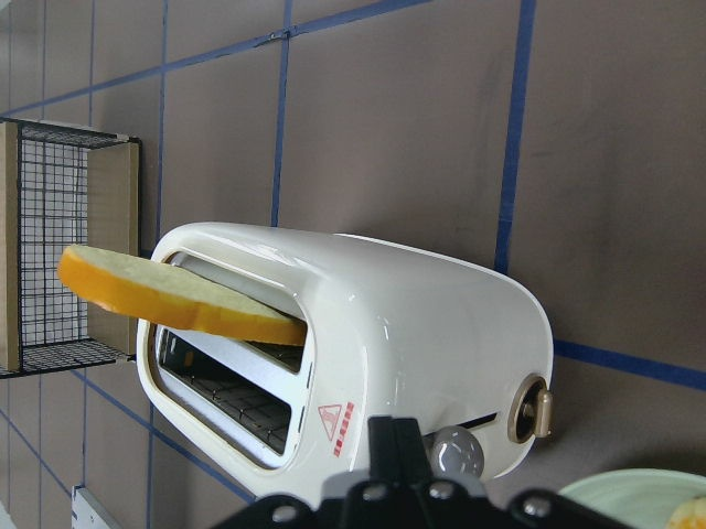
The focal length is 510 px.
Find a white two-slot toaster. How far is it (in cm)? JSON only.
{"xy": [432, 338], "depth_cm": 22.1}
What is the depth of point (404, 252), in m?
0.326
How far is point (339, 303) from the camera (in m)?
0.221
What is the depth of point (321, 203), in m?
0.462
